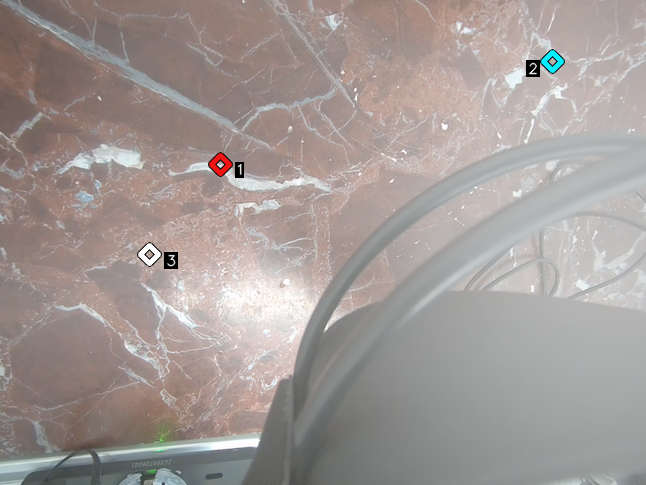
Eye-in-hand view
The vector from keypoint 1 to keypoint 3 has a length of 8.7 centimetres.
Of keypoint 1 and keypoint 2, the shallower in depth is keypoint 1.
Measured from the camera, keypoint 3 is 20.6 centimetres away.
